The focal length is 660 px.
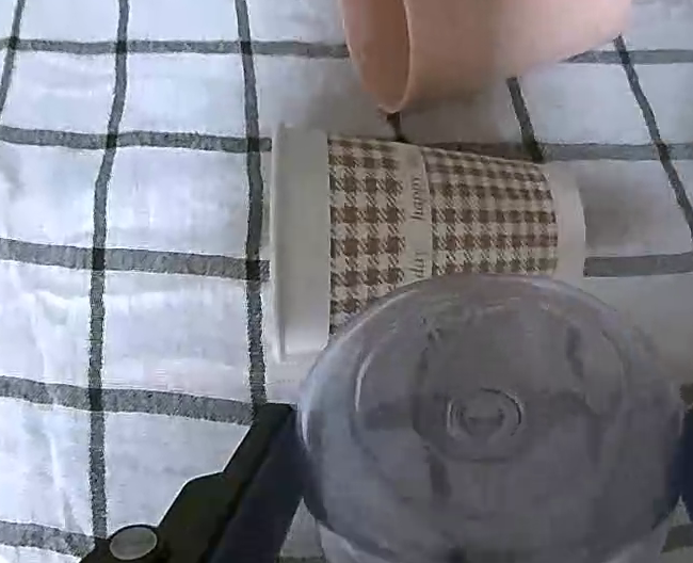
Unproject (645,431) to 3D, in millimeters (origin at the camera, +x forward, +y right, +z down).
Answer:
(101, 50, 26)

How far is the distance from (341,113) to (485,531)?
0.199 metres

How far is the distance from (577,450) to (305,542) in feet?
0.442

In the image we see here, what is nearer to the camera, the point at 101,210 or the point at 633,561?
the point at 633,561

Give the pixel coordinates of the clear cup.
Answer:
(486,484)

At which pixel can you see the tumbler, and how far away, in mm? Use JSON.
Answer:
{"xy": [478, 11], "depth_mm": 213}

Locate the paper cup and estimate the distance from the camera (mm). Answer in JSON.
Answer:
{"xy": [414, 227], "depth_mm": 180}

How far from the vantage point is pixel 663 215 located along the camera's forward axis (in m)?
0.246

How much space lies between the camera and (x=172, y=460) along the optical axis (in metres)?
0.218

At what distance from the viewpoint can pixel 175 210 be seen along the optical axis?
0.249m

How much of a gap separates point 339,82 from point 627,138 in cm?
12.7

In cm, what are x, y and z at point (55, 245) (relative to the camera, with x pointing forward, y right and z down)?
(24.4, -11.7, -1.3)

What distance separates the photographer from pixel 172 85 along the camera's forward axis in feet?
0.887

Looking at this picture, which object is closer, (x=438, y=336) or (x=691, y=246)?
(x=438, y=336)

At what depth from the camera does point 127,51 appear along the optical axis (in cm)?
27.8

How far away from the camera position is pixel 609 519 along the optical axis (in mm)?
97

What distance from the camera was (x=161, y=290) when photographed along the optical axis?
23.9 cm

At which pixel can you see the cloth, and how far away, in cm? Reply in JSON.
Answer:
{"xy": [18, 271], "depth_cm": 24.1}

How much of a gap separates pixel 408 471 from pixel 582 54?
0.239 metres

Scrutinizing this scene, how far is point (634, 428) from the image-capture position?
0.101 m

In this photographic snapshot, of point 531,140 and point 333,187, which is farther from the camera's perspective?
point 531,140
